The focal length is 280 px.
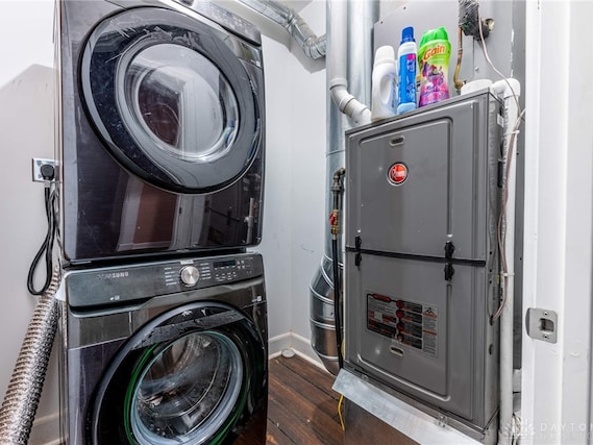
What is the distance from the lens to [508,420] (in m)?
0.83

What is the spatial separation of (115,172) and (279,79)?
1.58 m

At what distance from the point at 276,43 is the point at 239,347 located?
2.01 metres

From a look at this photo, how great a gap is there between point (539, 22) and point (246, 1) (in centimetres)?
162

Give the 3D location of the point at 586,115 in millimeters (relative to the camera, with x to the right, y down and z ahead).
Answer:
(495, -184, 496)

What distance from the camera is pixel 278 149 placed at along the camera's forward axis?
2043 mm

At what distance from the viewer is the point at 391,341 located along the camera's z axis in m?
1.01

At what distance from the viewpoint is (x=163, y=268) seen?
891 millimetres

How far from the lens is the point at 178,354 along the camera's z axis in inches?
40.3

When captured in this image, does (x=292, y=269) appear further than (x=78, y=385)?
Yes

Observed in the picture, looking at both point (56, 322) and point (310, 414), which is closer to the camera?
point (56, 322)

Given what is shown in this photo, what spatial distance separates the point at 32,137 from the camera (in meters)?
1.17

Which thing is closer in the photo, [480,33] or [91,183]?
[91,183]

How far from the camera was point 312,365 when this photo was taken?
1930 mm

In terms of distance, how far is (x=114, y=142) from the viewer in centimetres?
80

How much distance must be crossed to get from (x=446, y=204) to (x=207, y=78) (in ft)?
3.09

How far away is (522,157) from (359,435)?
3.75 ft

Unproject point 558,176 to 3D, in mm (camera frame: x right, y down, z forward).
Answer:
(477, -84, 528)

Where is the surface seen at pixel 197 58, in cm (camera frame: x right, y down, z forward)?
(-36, -59, 99)

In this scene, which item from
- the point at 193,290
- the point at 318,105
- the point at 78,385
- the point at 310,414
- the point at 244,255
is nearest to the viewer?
the point at 78,385

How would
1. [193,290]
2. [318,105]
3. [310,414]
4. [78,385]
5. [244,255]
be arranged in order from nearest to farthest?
[78,385], [193,290], [244,255], [310,414], [318,105]

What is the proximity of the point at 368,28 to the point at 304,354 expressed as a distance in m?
2.05

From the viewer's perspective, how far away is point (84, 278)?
2.48ft
